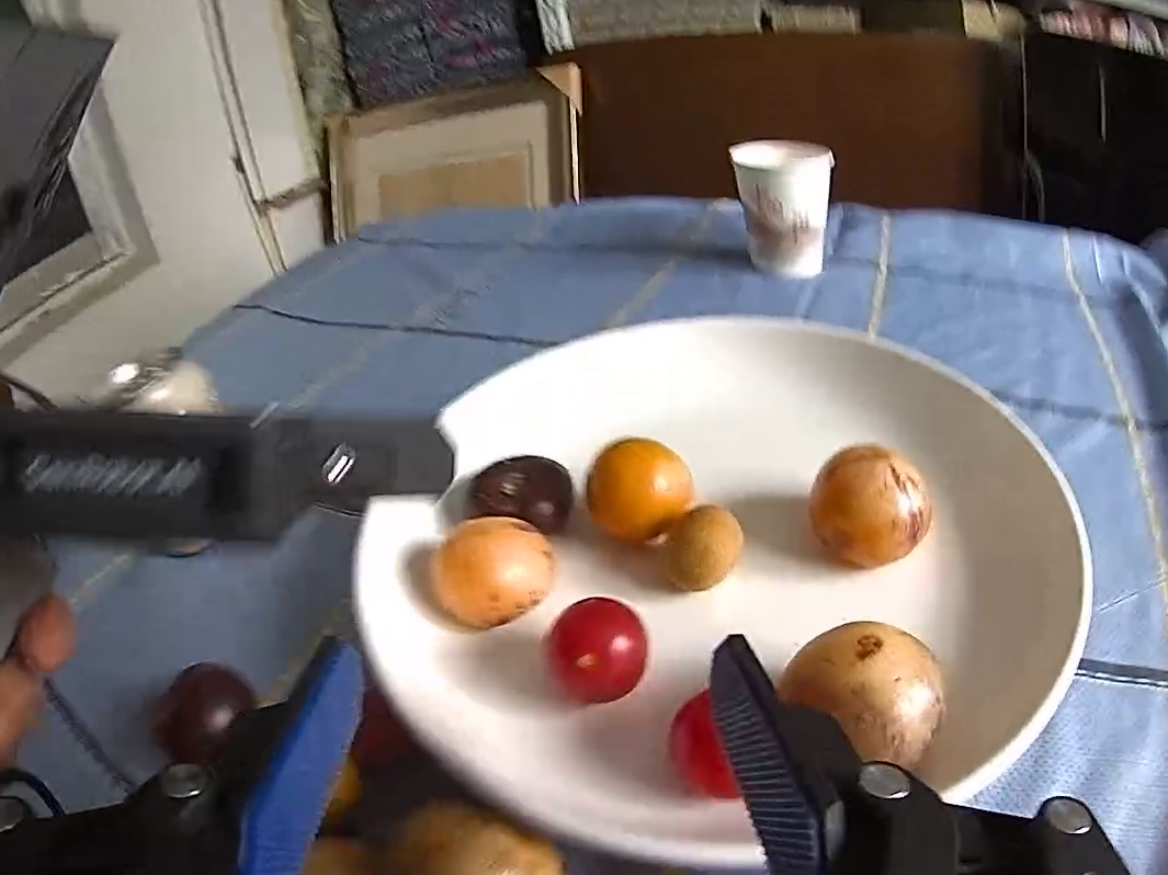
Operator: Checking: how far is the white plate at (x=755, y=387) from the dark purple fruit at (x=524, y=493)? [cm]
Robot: Roughly 12.9 cm
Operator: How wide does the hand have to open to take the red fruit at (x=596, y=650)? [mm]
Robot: Roughly 29 mm
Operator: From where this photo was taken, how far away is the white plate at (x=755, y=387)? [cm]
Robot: Roughly 30.5 cm
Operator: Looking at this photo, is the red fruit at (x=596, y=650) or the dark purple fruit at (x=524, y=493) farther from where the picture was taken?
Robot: The dark purple fruit
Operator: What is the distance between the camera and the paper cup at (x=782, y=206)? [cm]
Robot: Roughly 40.7 cm
